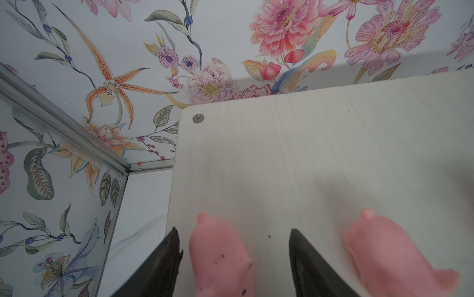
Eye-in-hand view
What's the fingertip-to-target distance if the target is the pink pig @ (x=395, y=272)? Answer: 76 millimeters
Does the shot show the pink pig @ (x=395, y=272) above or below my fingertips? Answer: below
